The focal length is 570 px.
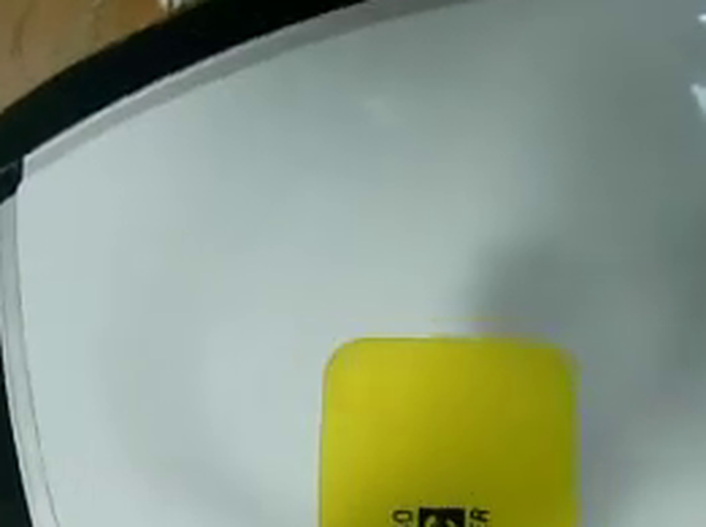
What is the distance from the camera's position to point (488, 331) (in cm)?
20.1

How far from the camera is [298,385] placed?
212mm

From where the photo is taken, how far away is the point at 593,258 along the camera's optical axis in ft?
0.654

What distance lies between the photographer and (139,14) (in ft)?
4.504

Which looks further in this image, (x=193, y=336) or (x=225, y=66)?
(x=225, y=66)

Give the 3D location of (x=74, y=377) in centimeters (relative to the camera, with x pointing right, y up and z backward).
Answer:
(-13.0, -4.5, -23.8)

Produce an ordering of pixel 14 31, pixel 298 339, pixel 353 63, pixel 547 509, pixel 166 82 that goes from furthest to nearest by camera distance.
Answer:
1. pixel 14 31
2. pixel 166 82
3. pixel 353 63
4. pixel 298 339
5. pixel 547 509

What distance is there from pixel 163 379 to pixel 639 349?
0.618 feet

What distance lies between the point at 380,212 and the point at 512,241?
2.05 inches

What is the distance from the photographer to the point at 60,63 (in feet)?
4.639

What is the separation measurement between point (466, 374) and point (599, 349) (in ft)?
0.394

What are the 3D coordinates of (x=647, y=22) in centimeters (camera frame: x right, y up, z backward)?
(12.7, 11.8, -22.2)

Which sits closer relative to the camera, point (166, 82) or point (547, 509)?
point (547, 509)

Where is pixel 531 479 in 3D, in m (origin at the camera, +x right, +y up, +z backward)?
(0.029, -0.035, -0.085)

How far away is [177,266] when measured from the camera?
0.238 m

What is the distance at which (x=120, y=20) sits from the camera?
1.390 metres

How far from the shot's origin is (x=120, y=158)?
0.262 metres

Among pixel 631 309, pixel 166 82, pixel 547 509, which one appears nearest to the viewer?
pixel 547 509

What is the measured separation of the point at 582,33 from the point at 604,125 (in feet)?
0.162

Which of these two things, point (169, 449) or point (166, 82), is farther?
point (166, 82)

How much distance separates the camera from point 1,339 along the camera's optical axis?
0.257 m

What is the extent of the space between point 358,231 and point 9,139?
0.234 m

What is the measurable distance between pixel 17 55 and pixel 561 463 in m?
1.927
